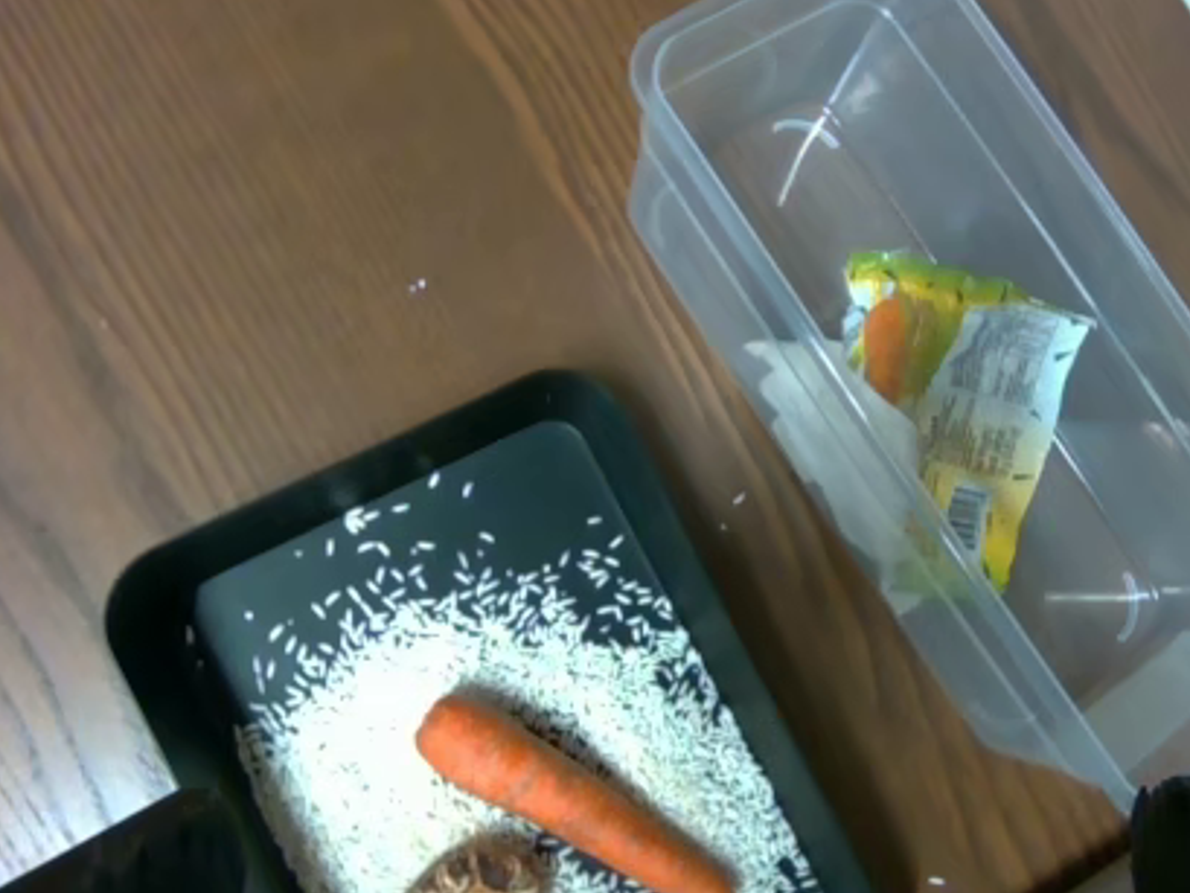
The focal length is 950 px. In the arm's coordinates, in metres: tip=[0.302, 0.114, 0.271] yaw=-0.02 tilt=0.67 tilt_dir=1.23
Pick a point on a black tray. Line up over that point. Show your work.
Black tray: at (181, 676)
Spot straight below the gripper: (507, 705)
Error right in the image ≈ -0.115 m
Error up in the image ≈ 0.010 m
Image right, in the arm's axes = (cos(yaw), sin(yaw)) = (cos(-0.02), sin(-0.02)) = (1.000, -0.020)
Image up, in the arm's axes = (-sin(yaw), cos(yaw)) = (0.020, 1.000)
Move = error right × image right + error up × image up = -0.115 × (1.000, -0.020) + 0.010 × (0.020, 1.000) = (-0.115, 0.012) m
Target = tip + move = (0.302, 0.114) + (-0.115, 0.012) = (0.187, 0.126) m
Length of the move = √((-0.115)² + 0.012²) = 0.116 m
Lined up already (within 0.02 m)? 0.116 ≥ 0.02, so no
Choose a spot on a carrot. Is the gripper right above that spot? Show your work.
Carrot: at (481, 746)
Spot straight below the gripper: (507, 705)
Error right in the image ≈ -0.010 m
Error up in the image ≈ -0.012 m
Image right, in the arm's axes = (cos(yaw), sin(yaw)) = (cos(-0.02), sin(-0.02)) = (1.000, -0.020)
Image up, in the arm's axes = (-sin(yaw), cos(yaw)) = (0.020, 1.000)
Move = error right × image right + error up × image up = -0.010 × (1.000, -0.020) + (-0.012) × (0.020, 1.000) = (-0.010, -0.012) m
Target = tip + move = (0.302, 0.114) + (-0.010, -0.012) = (0.292, 0.102) m
Length of the move = √((-0.010)² + (-0.012)²) = 0.016 m
Lined up (within 0.02 m)? 0.016 < 0.02, so yes
